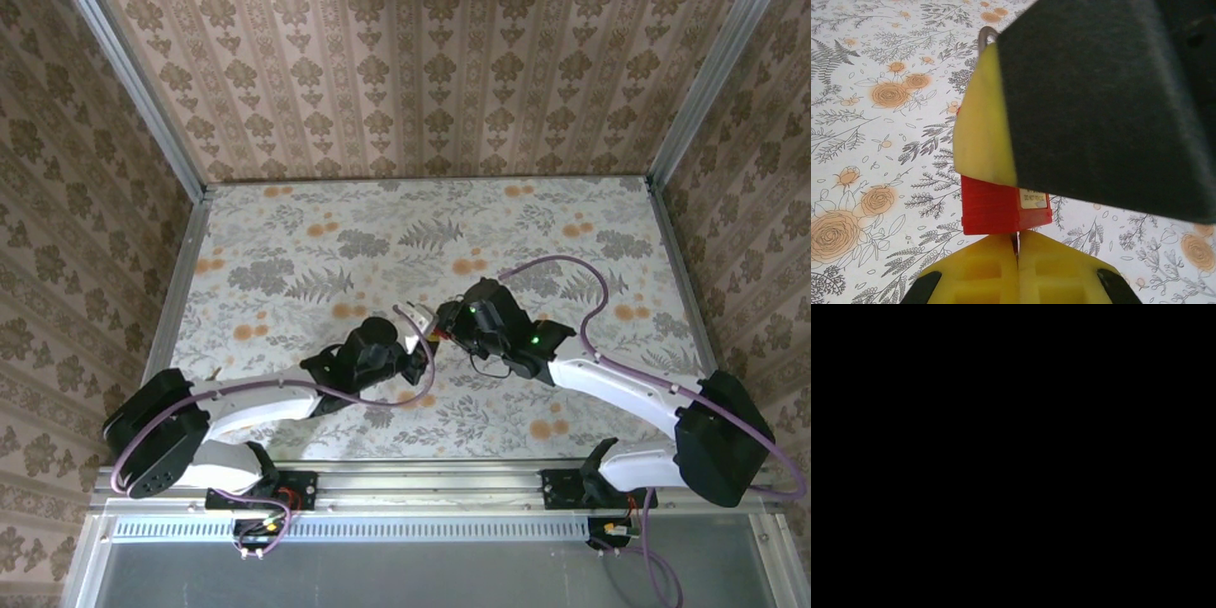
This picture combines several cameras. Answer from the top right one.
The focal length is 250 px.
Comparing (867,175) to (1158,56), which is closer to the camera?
(1158,56)

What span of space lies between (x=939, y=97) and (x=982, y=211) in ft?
0.90

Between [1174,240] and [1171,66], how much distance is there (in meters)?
0.30

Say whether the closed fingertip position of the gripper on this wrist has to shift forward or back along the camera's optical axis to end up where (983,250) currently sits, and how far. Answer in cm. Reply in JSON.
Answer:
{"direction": "back", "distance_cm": 1.9}

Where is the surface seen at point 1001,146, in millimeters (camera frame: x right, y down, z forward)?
(-3, -1, 53)

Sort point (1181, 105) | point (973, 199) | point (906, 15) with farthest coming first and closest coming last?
point (906, 15) → point (973, 199) → point (1181, 105)

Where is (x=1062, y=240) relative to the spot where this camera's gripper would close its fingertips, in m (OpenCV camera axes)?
(0.044, 0.051, 0.148)

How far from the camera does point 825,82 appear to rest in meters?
0.29

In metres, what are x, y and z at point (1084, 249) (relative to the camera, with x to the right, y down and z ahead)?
(0.067, 0.095, 0.241)

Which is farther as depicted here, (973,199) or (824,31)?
(824,31)

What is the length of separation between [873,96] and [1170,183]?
331 mm

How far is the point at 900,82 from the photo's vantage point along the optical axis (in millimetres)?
319

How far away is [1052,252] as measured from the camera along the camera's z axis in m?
0.07

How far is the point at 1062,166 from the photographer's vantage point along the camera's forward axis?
4.5cm

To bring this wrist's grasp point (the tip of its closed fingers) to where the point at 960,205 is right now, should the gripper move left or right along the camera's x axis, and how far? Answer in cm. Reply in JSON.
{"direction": "left", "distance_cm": 5.5}

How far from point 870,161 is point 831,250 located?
86 millimetres

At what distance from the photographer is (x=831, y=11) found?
14.79 inches

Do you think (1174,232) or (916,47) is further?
(916,47)

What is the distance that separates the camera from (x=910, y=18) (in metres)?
0.41

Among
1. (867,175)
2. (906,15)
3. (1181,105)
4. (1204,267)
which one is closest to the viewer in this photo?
(1181,105)

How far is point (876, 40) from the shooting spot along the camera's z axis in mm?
359

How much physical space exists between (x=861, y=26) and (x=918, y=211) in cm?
31.9

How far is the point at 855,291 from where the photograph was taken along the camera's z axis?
7.11 inches

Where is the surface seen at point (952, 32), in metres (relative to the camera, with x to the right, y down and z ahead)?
(-0.108, -0.204, 0.418)

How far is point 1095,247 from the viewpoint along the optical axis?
9.61 inches

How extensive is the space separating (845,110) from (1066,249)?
0.30m

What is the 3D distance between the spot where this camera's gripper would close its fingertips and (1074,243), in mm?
168
